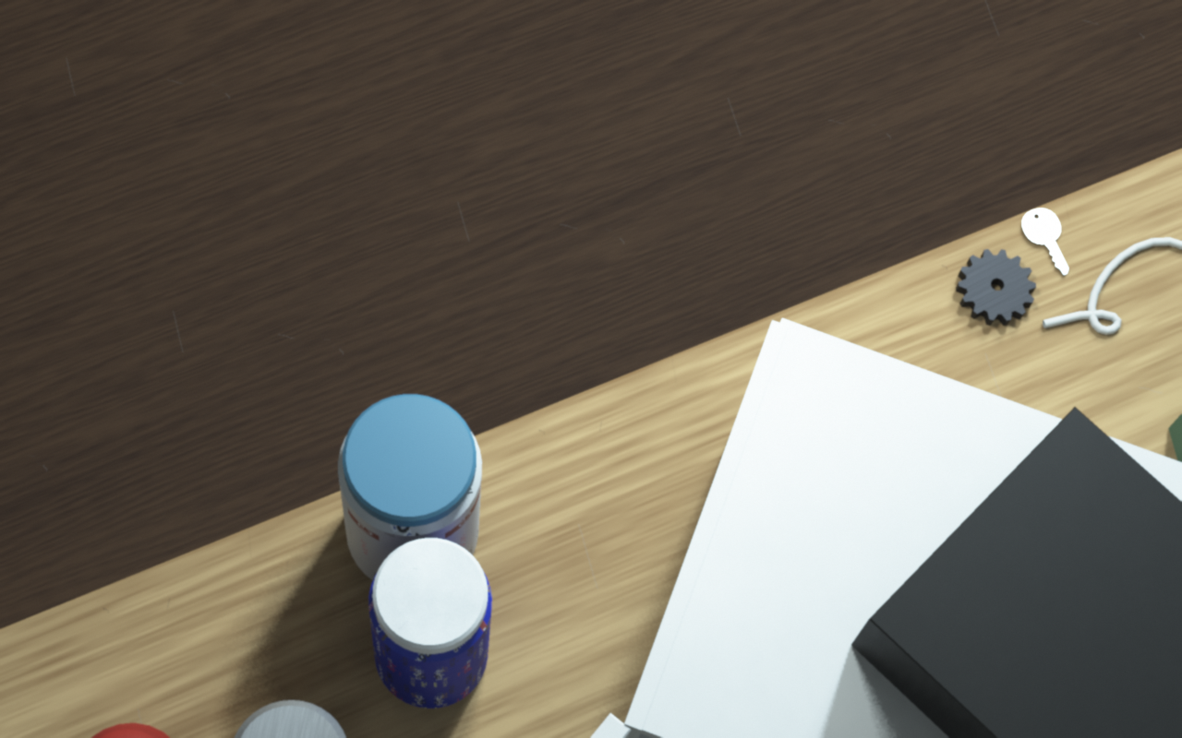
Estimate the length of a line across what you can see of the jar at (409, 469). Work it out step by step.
Physical size ≈ 8.3 cm
Edges: (400, 395), (419, 539)
Size in pixels = √((419 − 400)² + (539 − 395)²) = 145 px
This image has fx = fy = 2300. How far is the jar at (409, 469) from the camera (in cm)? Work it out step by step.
Depth = focal length × physical size ÷ size in pixels = 2300 × 8.3 ÷ 145 = 131.7 cm
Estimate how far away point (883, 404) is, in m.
1.283
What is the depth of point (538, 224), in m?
2.406
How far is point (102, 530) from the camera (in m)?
2.262
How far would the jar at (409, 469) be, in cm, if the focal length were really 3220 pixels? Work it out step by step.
Depth = focal length × physical size ÷ size in pixels = 3220 × 8.3 ÷ 145 = 184.3 cm
